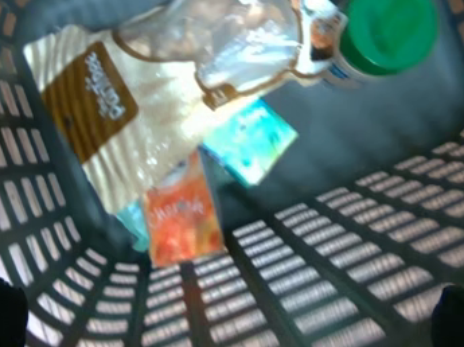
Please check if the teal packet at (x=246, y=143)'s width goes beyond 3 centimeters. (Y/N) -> Y
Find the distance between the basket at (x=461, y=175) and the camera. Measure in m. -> Roughly 0.298 meters
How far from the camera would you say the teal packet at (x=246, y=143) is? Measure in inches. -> Roughly 12.3 inches
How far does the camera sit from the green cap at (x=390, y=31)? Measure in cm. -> Roughly 29.9 centimeters
